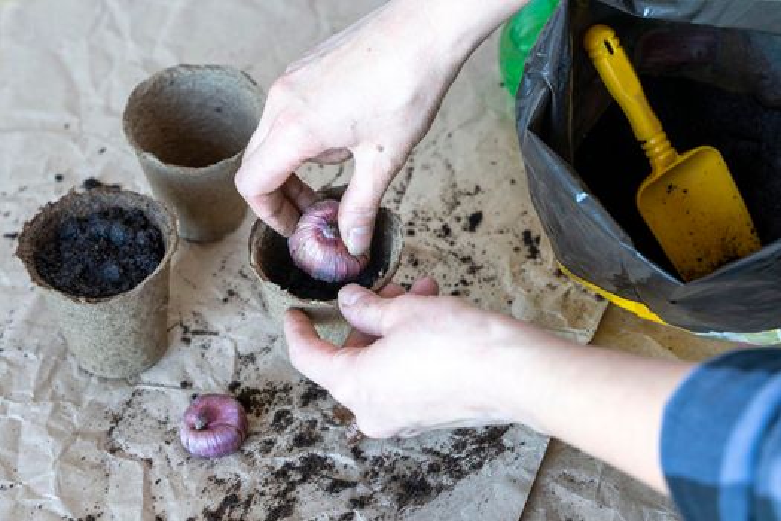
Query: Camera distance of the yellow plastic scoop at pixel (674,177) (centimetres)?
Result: 73.8 centimetres.
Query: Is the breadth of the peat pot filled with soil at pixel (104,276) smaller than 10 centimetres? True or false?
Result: True.
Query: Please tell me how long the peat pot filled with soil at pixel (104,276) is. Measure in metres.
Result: 0.098 metres.
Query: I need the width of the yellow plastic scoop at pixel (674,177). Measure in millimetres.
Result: 50 millimetres.
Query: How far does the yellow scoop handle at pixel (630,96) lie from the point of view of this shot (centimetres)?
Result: 70.4 centimetres.
